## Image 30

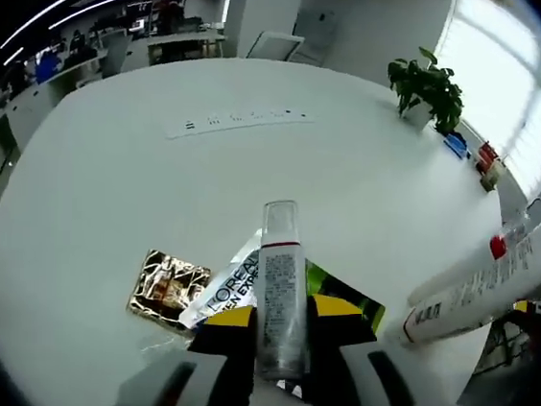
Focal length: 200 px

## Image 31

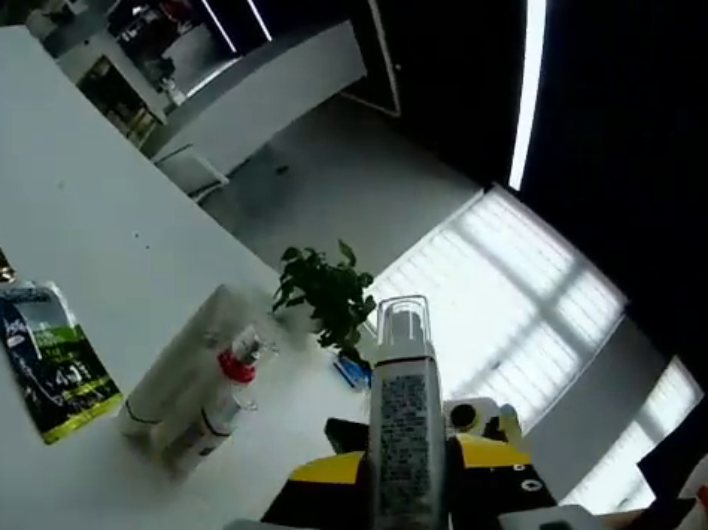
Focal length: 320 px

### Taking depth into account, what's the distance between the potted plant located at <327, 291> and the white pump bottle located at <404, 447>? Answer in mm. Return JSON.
{"estimate_mm": 893}

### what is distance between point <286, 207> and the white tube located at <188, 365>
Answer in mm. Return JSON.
{"estimate_mm": 3167}

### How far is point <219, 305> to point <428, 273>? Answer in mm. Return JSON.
{"estimate_mm": 2539}

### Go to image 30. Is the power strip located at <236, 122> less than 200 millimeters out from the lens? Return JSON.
{"estimate": false}

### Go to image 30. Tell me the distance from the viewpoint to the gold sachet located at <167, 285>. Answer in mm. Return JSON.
{"estimate_mm": 148}

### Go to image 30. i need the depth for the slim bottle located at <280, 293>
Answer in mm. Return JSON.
{"estimate_mm": 98}

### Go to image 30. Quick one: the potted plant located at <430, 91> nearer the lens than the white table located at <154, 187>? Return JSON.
{"estimate": false}

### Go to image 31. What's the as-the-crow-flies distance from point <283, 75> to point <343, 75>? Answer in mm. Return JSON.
{"estimate_mm": 678}

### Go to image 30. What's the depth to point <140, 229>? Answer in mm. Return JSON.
{"estimate_mm": 176}

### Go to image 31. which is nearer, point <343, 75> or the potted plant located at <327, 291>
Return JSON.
{"estimate": "potted plant located at <327, 291>"}

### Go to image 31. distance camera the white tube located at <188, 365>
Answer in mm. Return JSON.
{"estimate_mm": 216}

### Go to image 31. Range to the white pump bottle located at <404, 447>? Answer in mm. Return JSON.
{"estimate_mm": 87}

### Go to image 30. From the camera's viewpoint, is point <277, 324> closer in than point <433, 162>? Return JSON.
{"estimate": true}

